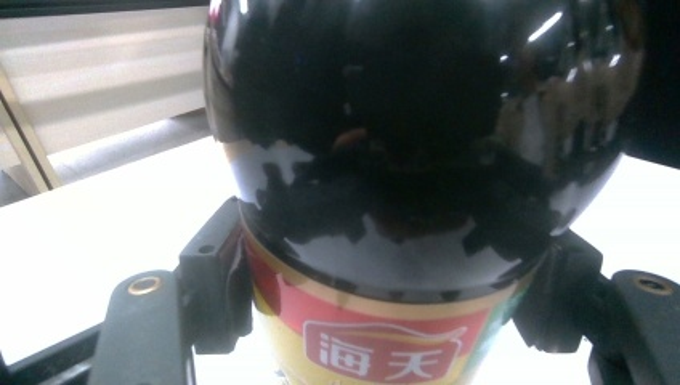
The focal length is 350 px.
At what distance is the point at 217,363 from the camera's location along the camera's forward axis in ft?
0.557

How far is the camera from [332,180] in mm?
53

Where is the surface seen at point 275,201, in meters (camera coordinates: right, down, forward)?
(-0.011, 0.001, 0.060)

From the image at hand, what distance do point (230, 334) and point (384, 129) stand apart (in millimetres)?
58

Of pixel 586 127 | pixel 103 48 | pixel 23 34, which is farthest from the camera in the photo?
pixel 103 48

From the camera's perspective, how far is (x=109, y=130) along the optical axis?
1244 millimetres

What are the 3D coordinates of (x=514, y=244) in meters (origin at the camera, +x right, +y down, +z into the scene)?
(0.029, 0.009, 0.057)

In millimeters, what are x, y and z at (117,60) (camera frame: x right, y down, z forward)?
(-755, -451, 1172)

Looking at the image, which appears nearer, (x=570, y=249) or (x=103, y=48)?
(x=570, y=249)

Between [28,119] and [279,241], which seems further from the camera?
[28,119]

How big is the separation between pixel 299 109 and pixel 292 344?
55 millimetres

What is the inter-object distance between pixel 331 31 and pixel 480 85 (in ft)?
0.066

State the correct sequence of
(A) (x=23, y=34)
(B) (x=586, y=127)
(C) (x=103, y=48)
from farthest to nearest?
1. (C) (x=103, y=48)
2. (A) (x=23, y=34)
3. (B) (x=586, y=127)

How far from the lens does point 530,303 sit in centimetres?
8.0

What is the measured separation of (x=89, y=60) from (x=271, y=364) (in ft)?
4.337

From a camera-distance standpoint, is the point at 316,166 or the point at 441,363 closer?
the point at 316,166

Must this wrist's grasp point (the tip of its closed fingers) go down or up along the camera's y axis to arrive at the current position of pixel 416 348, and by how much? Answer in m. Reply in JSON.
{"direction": "down", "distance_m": 0.024}

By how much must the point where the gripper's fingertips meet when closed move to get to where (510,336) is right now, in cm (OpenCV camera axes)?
(8.4, 7.1, 7.7)

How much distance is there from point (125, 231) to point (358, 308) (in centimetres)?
23.3

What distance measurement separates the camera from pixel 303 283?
0.220 ft

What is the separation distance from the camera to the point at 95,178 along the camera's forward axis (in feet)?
1.087

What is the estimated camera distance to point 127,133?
137.6 centimetres

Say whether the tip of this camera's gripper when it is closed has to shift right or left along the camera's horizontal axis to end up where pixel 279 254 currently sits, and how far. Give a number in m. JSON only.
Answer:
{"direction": "left", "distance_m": 0.021}

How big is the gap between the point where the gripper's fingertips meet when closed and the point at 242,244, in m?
0.046

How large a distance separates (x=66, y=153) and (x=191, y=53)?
57.7 centimetres

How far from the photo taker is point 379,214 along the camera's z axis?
0.053 meters

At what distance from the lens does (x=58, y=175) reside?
119.9 centimetres
